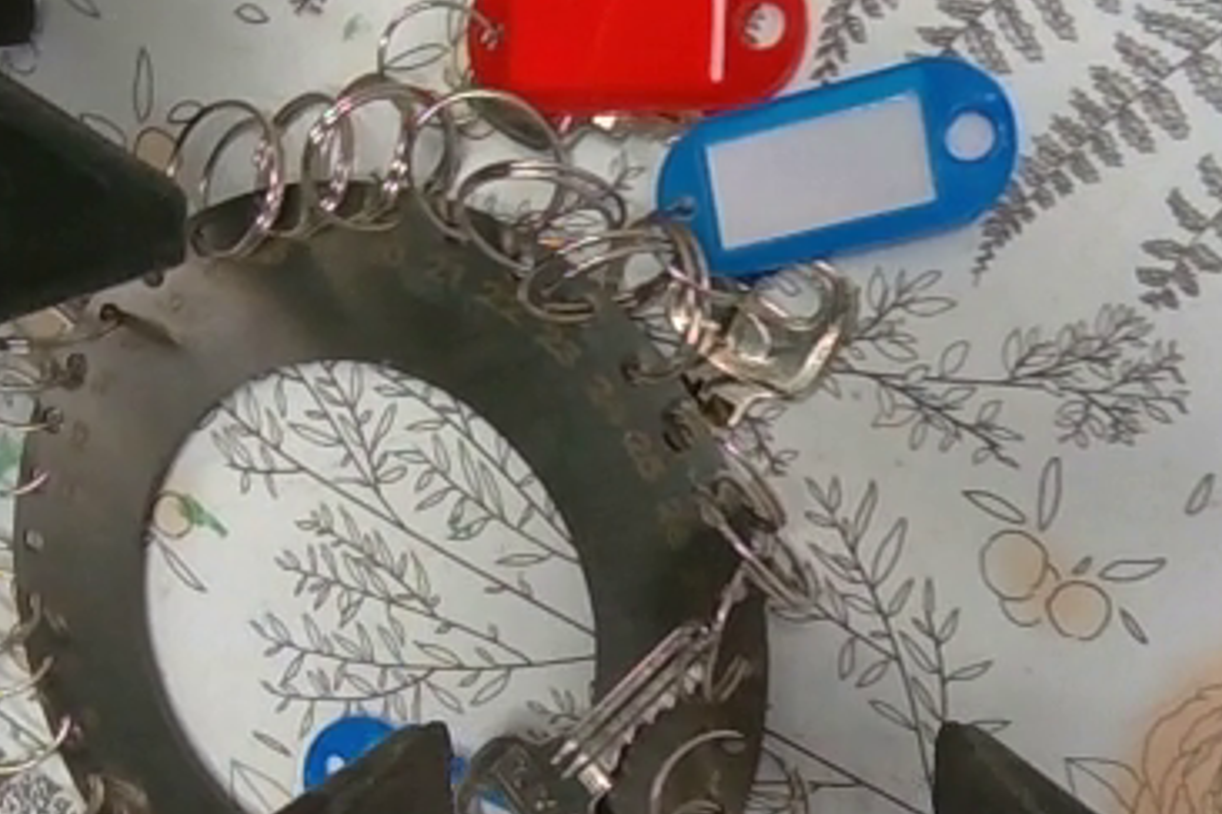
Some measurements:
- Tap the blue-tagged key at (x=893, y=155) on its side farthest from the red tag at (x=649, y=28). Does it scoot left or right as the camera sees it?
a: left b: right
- a
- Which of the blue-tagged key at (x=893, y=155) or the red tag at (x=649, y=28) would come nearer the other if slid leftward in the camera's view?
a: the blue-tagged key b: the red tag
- a
